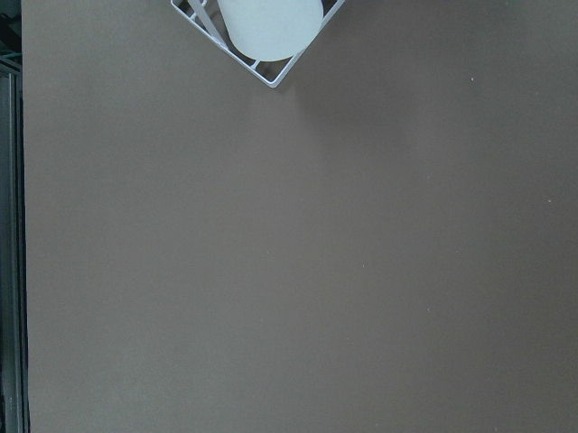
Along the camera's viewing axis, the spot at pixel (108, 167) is 43 centimetres out.
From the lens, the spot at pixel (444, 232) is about 40 centimetres away.
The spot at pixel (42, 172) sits 43 centimetres from the camera.
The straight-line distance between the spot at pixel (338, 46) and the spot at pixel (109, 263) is 31 centimetres.
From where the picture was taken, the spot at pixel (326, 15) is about 40 centimetres away.
